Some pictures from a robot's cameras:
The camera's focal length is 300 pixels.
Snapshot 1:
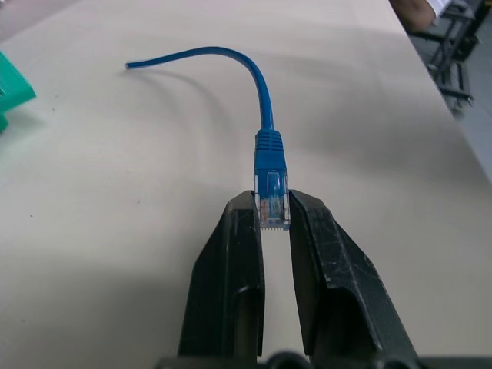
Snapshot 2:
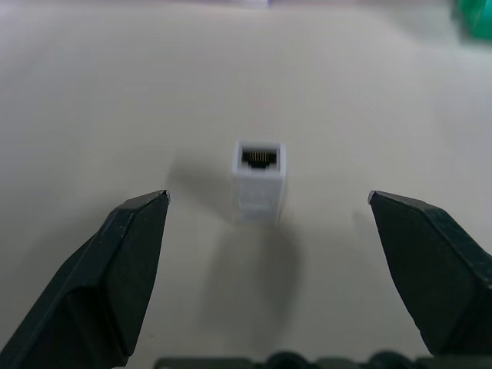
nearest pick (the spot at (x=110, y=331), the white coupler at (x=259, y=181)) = The spot at (x=110, y=331)
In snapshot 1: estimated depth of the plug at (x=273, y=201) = 9.7 centimetres
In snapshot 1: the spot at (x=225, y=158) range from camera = 17.3 centimetres
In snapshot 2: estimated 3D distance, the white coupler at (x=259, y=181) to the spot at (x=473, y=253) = 8.0 centimetres
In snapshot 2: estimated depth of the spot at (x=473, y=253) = 6.3 centimetres
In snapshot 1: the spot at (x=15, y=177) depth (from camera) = 15.4 centimetres
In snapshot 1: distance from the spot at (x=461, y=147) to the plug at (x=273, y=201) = 18.3 centimetres
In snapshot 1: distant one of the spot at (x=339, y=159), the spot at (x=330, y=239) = The spot at (x=339, y=159)
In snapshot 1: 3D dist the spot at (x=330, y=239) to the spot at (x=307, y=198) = 2.0 centimetres
